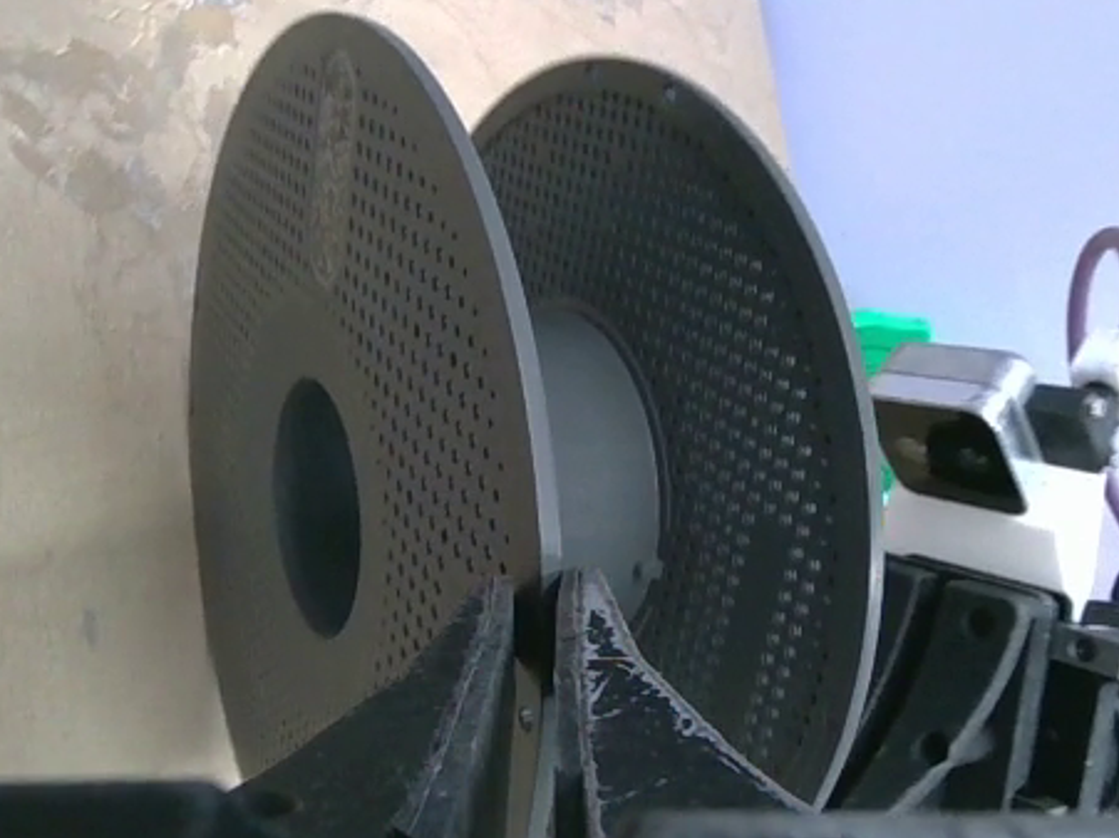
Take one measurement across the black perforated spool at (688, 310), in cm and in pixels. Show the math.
Real size ≈ 13.9 cm
Endpoints: (607, 62), (838, 764)
Size in the image = √((838 - 607)² + (764 - 62)²) = 739 px
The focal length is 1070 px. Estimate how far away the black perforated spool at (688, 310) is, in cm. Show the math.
Depth = focal length × real size / size in the image = 1070 × 13.9 / 739 = 20.1 cm
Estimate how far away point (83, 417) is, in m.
0.284
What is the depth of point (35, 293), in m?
0.277
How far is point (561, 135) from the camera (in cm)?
22.4
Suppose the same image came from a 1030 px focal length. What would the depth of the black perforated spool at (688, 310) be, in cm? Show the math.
Depth = focal length × real size / size in the image = 1030 × 13.9 / 739 = 19.4 cm
